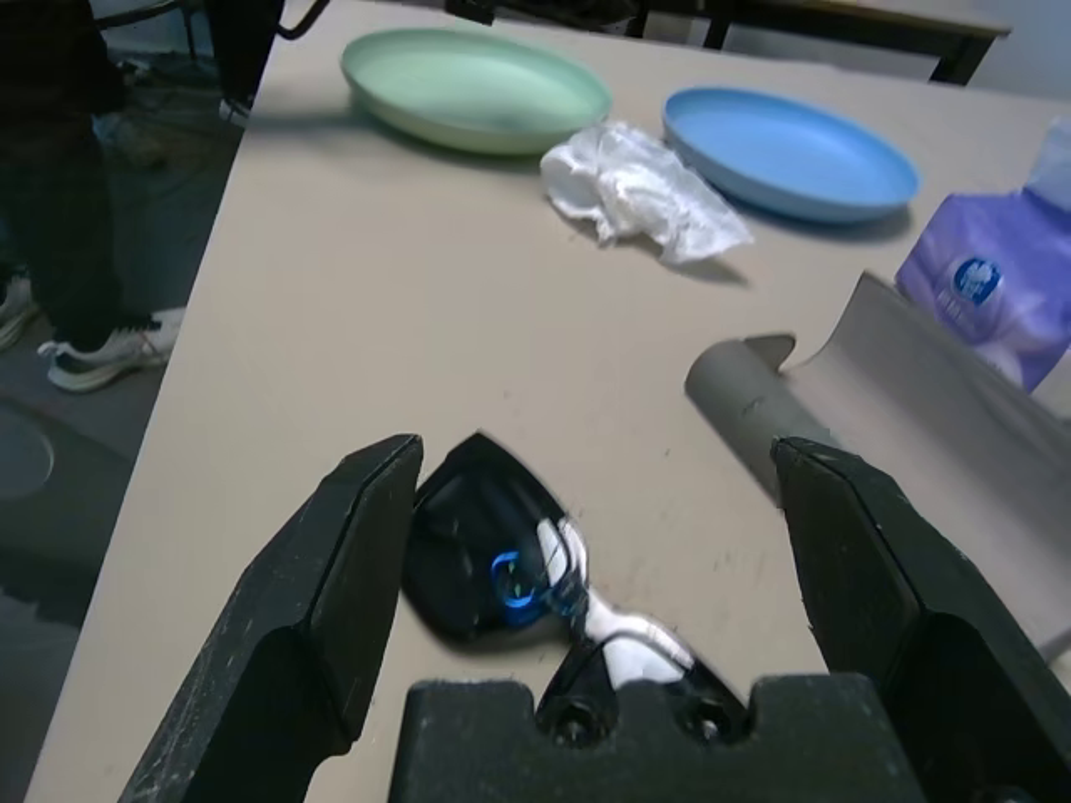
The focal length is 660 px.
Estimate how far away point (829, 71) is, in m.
0.75
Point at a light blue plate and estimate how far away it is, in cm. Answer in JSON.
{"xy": [790, 158], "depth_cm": 50.0}
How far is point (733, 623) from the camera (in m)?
0.21
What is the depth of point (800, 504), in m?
0.11
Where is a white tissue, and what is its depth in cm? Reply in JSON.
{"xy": [614, 176], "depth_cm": 36.0}
